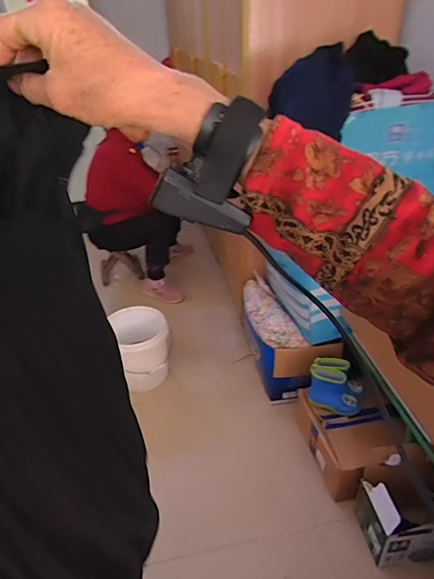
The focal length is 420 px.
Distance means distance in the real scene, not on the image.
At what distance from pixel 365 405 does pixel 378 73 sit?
38.29 inches

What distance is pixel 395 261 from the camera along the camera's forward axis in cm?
25.5

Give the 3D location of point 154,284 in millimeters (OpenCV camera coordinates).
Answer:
(-306, -23, 2069)

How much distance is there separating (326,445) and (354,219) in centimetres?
112.6

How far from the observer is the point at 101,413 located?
1.150ft

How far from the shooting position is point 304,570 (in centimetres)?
105.3

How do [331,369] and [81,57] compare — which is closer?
[81,57]

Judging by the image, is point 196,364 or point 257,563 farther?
point 196,364

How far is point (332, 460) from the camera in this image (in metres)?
1.212

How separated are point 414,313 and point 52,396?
25.6 centimetres

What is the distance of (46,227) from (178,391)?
1366 millimetres

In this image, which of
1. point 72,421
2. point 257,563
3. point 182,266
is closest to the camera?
point 72,421

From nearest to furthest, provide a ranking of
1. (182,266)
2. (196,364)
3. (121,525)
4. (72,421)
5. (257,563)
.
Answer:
(72,421)
(121,525)
(257,563)
(196,364)
(182,266)

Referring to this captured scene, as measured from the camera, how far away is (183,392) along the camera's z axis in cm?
160.2

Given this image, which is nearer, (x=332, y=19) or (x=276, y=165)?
(x=276, y=165)

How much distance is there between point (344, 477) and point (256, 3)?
1394 millimetres

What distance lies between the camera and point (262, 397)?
61.37 inches

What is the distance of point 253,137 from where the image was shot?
0.255 meters

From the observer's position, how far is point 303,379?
139.3 cm

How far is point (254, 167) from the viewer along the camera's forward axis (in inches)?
10.26

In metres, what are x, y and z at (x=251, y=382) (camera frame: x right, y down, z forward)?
(0.130, 0.353, 1.598)

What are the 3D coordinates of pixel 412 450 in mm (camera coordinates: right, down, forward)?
(512, 420, 1106)

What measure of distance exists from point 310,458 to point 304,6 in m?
1.415
